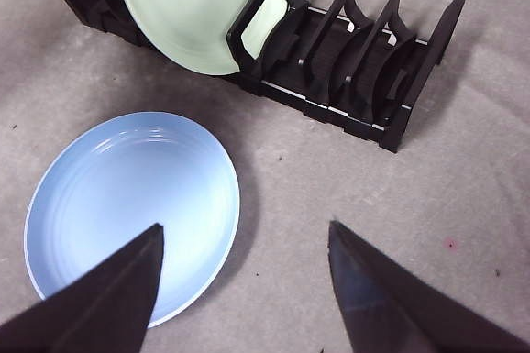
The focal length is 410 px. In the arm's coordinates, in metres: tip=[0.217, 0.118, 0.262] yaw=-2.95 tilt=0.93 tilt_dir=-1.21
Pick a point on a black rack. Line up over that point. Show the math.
Black rack: at (351, 70)
Spot straight below the gripper: (309, 329)
Gap right in the picture ~ 0.054 m
Gap up in the picture ~ 0.180 m
Picture right, in the arm's axes = (cos(yaw), sin(yaw)) = (cos(-2.95), sin(-2.95)) = (-0.982, -0.190)
Picture up, in the arm's axes = (-sin(yaw), cos(yaw)) = (0.190, -0.982)
Move = gap right * picture right + gap up * picture up = 0.054 * (-0.982, -0.190) + 0.180 * (0.190, -0.982) = (-0.019, -0.187) m
New position = tip + move = (0.217, 0.118) + (-0.019, -0.187) = (0.198, -0.069) m
Length of the move = sqrt((-0.019)**2 + (-0.187)**2) = 0.188 m
Lined up to begin with (within 0.02 m)? 0.188 >= 0.02, so no
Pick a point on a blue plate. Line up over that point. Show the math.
Blue plate: at (143, 170)
Spot straight below the gripper: (309, 329)
Gap right in the picture ~ -0.149 m
Gap up in the picture ~ 0.141 m
Picture right, in the arm's axes = (cos(yaw), sin(yaw)) = (cos(-2.95), sin(-2.95)) = (-0.982, -0.190)
Picture up, in the arm's axes = (-sin(yaw), cos(yaw)) = (0.190, -0.982)
Move = gap right * picture right + gap up * picture up = -0.149 * (-0.982, -0.190) + 0.141 * (0.190, -0.982) = (0.173, -0.110) m
New position = tip + move = (0.217, 0.118) + (0.173, -0.110) = (0.390, 0.008) m
Length of the move = sqrt(0.173**2 + (-0.110)**2) = 0.205 m
Lined up to begin with (within 0.02 m)? 0.205 >= 0.02, so no
